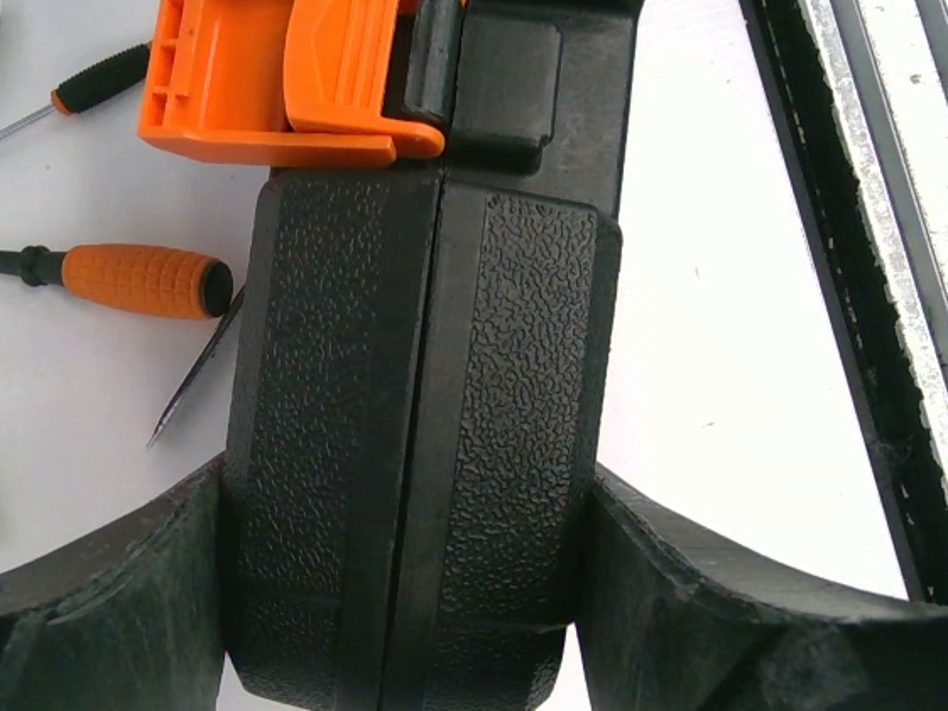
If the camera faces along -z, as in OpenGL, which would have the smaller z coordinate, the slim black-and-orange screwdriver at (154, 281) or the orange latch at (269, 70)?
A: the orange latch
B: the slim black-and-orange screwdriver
B
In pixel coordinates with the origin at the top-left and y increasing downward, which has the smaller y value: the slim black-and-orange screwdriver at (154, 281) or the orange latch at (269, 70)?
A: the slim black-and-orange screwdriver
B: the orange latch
B
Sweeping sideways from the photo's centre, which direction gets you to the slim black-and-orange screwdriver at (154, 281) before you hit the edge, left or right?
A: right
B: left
B
